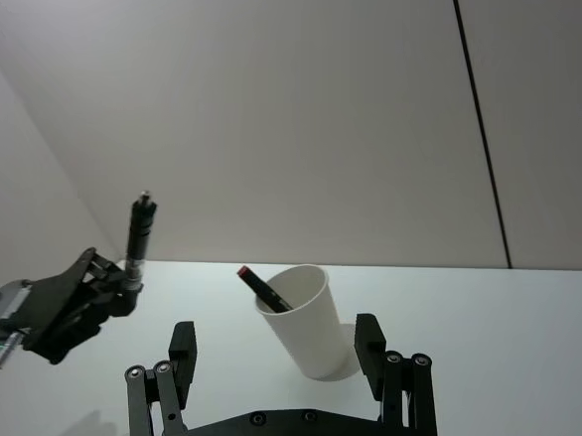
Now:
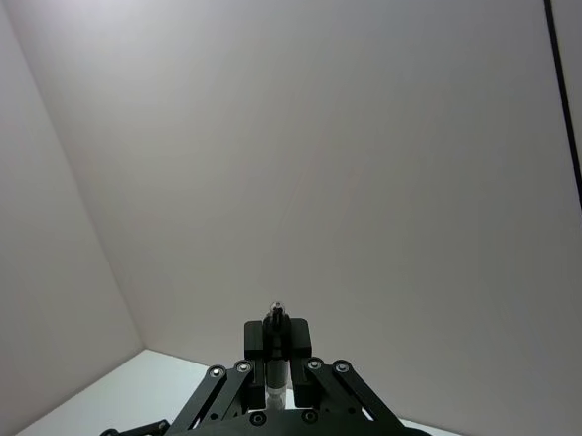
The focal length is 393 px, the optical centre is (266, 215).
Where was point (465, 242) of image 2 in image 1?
[376, 97]
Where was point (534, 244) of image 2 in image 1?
[428, 88]
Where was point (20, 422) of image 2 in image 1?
hidden
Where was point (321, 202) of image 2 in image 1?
[255, 83]
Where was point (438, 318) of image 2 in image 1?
[363, 172]
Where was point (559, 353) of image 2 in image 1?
[453, 180]
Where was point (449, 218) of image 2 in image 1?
[362, 77]
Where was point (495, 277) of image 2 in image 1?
[402, 124]
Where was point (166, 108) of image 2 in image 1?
[98, 10]
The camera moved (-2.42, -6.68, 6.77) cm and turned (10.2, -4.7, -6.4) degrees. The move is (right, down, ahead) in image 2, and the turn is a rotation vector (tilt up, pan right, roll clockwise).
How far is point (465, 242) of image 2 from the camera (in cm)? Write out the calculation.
Match in image 1: (376, 97)
Lens distortion: small
With the camera's turn undone = (376, 97) rotated by (-10.2, 4.7, 6.4) degrees = (416, 182)
Parallax in y = 182 - 242 = -60 px
Pixels from centre = 182 - 215 = -33 px
Depth = (focal length × move down - pixels from centre × move ahead) / parallax = (393 × (-6.68) - (-33) × 6.77) / (-60) = (-2625.24 - (-223.41)) / (-60) = -2401.83 / (-60) = 40.0 cm
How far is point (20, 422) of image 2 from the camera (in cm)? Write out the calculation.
Match in image 1: hidden, so can't triangulate
Depth ≈ 82.1 cm
